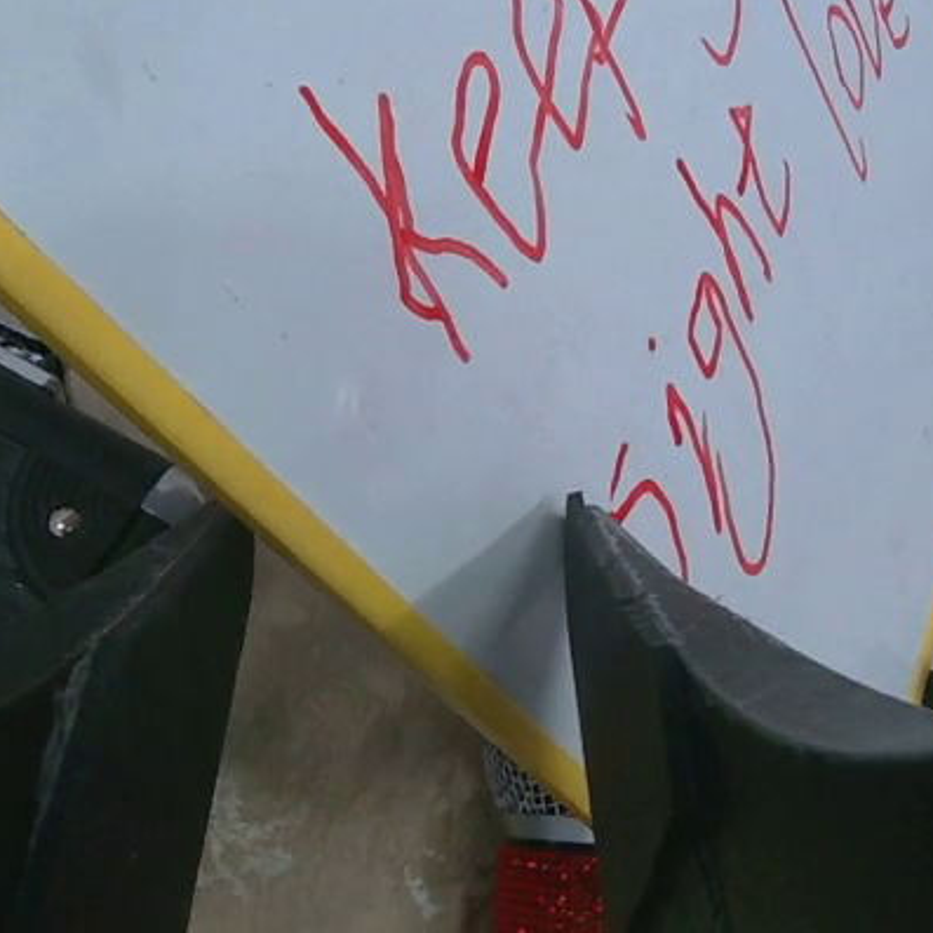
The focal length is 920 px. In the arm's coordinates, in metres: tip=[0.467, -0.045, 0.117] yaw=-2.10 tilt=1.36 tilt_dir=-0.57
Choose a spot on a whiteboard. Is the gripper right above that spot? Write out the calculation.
Whiteboard: at (527, 156)
Where the gripper would land: (406, 527)
Gap right in the image ~ 0.012 m
Gap up in the image ~ 0.052 m
Image right, in the arm's axes = (cos(yaw), sin(yaw)) = (cos(-2.10), sin(-2.10)) = (-0.505, -0.863)
Image up, in the arm's axes = (-sin(yaw), cos(yaw)) = (0.863, -0.505)
Move = gap right * image right + gap up * image up = 0.012 * (-0.505, -0.863) + 0.052 * (0.863, -0.505) = (0.039, -0.037) m
New position = tip + move = (0.467, -0.045) + (0.039, -0.037) = (0.506, -0.082) m
Distance to move = sqrt(0.039**2 + (-0.037)**2) = 0.054 m
Lined up (within 0.02 m)? 0.054 >= 0.02, so no
